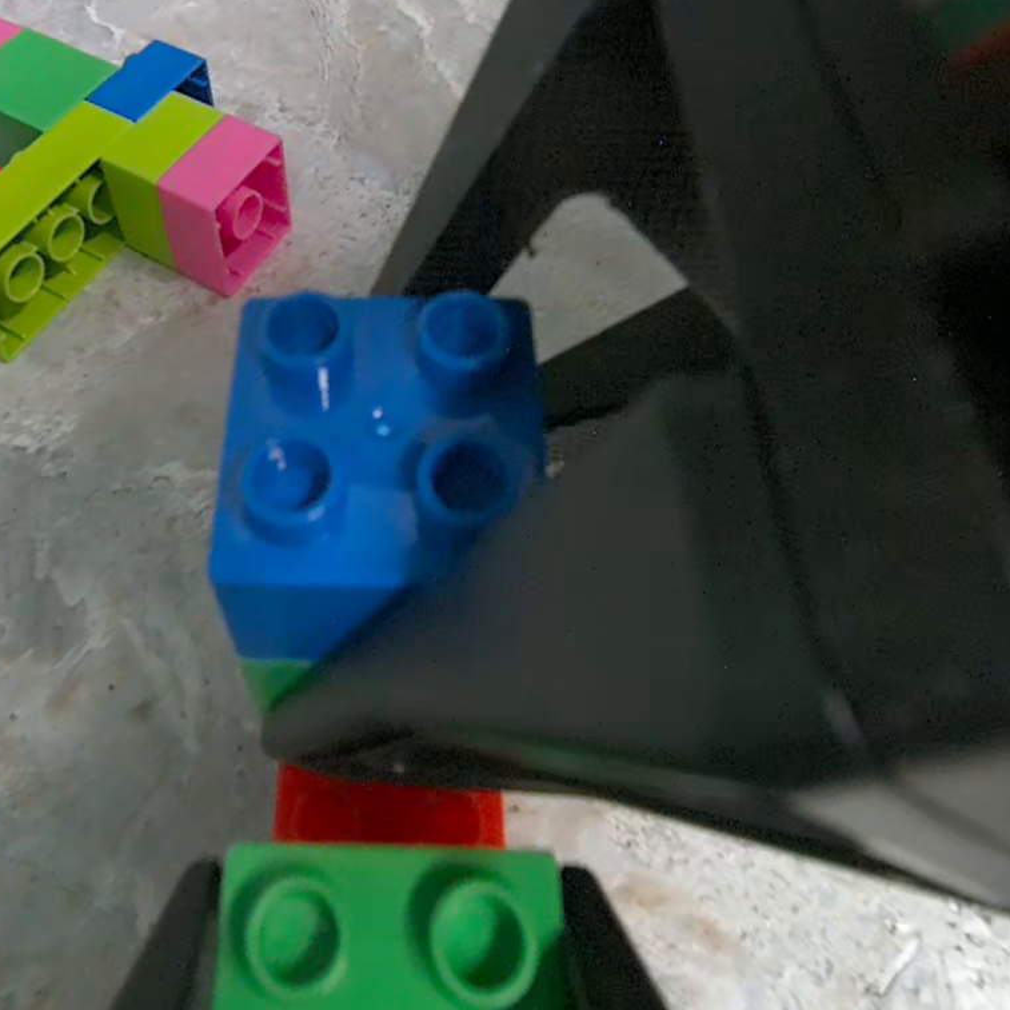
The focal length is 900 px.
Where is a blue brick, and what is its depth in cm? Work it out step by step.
Pixel: (382, 456)
Edges: (376, 298), (379, 612)
Size in pixels = √((379 - 376)² + (612 - 298)²) = 314 px
Real size ≈ 2.8 cm
Distance = focal length × real size / size in pixels = 900 × 2.8 / 314 = 8.0 cm
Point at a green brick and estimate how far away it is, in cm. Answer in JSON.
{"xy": [382, 997], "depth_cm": 7.5}
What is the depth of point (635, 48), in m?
0.081
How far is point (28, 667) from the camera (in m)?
0.191
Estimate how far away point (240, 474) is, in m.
0.079
